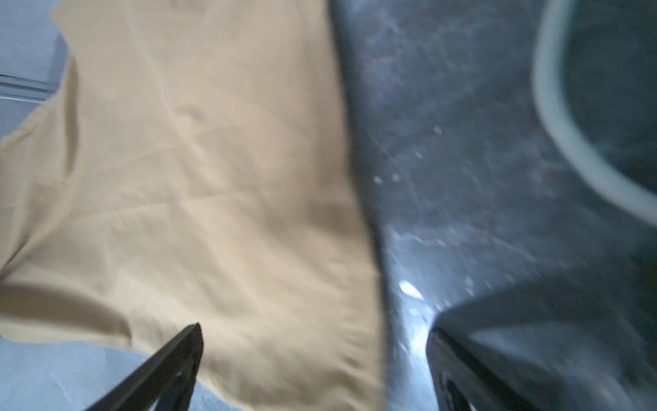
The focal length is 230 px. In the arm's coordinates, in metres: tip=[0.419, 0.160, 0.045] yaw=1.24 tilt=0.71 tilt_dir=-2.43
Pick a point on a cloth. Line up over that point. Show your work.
Cloth: pixel (213, 178)
Where the gripper would land: (348, 302)
Offset right in the image ≈ -0.082 m
Offset up in the image ≈ 0.060 m
Image right, in the arm's axes = (cos(yaw), sin(yaw)) = (cos(1.24), sin(1.24)) = (0.325, 0.946)
Image up, in the arm's axes = (-sin(yaw), cos(yaw)) = (-0.946, 0.325)
Move = offset right × image right + offset up × image up = -0.082 × (0.325, 0.946) + 0.060 × (-0.946, 0.325) = (-0.083, -0.058) m
Target = tip + move = (0.419, 0.160) + (-0.083, -0.058) = (0.336, 0.102) m
Distance to move = √((-0.083)² + (-0.058)²) = 0.101 m
Lined up before moving (within 0.02 m)? 0.101 ≥ 0.02, so no
